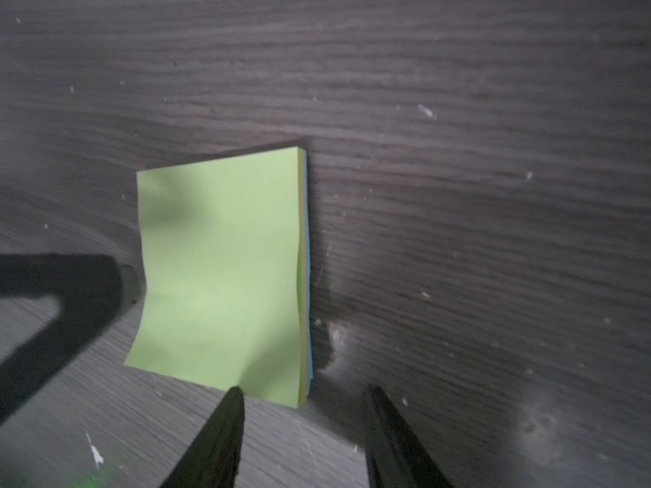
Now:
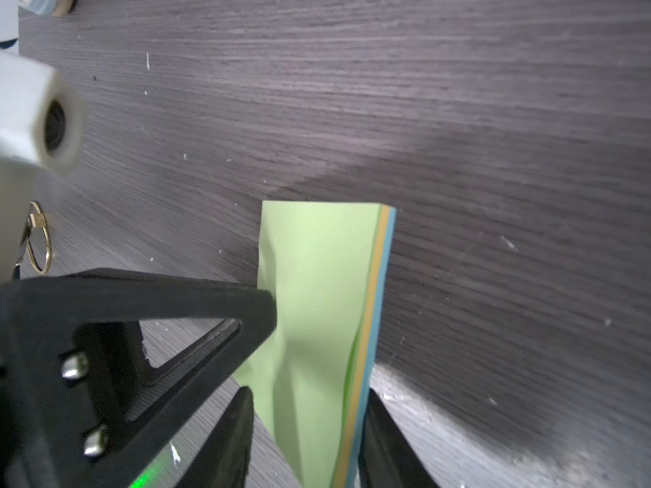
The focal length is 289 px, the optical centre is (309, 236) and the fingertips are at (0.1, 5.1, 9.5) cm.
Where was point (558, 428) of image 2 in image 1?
[491, 306]
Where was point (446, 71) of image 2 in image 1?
out of view
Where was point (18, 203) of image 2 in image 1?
out of view
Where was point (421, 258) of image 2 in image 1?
[340, 150]
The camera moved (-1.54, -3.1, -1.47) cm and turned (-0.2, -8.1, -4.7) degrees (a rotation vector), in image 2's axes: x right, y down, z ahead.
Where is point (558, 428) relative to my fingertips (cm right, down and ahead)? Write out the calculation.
Match in image 1: (491, 306)
Lens distortion: small, but non-square pixels can throw off triangulation
Depth by eye ≈ 8.5 cm
Right of the camera ≈ 7.4 cm
Down from the camera ≈ 5.3 cm
Offset = (right, down, depth) - fingertips = (7.4, 5.3, 8.5) - (0.1, 5.1, 9.5) = (7.3, 0.2, -1.0) cm
Between the fingers? no
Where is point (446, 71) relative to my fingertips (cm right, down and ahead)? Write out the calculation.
Match in image 1: out of view, so can't triangulate
Depth by eye ≈ 9.3 cm
Right of the camera ≈ 4.4 cm
Down from the camera ≈ -5.0 cm
Offset = (right, down, depth) - fingertips = (4.4, -5.0, 9.3) - (0.1, 5.1, 9.5) = (4.3, -10.1, -0.2) cm
Between the fingers? no
